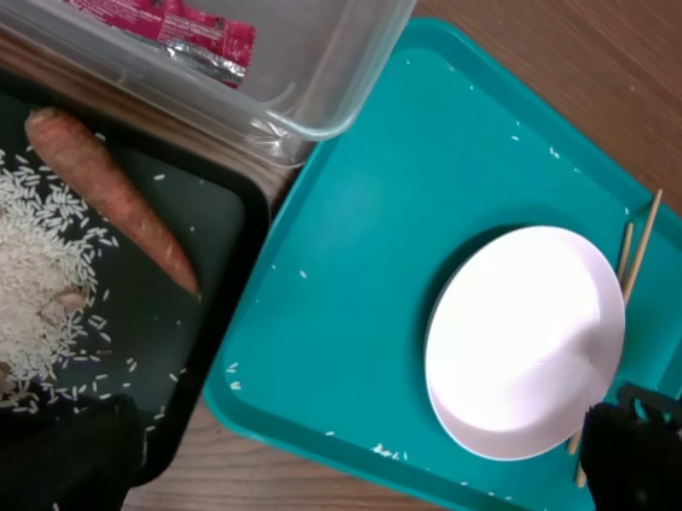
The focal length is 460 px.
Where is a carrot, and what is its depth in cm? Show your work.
Pixel: (70, 149)
Edges: (105, 217), (134, 186)
Size in the image = √((134 - 105)² + (217 - 186)²) = 42 px
Real size ≈ 2.3 cm
Depth = focal length · real size / size in the image = 460 · 2.3 / 42 = 25.2 cm
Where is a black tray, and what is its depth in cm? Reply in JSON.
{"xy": [206, 198], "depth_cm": 28.0}
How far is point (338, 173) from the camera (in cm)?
30.8
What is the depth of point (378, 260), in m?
0.326
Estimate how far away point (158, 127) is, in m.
0.268
